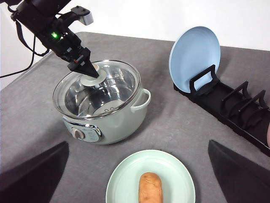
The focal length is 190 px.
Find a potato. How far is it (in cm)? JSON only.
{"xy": [150, 187], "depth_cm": 40.7}
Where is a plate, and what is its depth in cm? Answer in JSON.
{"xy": [123, 182], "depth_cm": 46.9}
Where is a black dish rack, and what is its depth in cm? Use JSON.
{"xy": [230, 108], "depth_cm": 54.8}
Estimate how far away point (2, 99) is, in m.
0.800
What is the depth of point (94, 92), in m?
0.621
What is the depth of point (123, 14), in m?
0.916
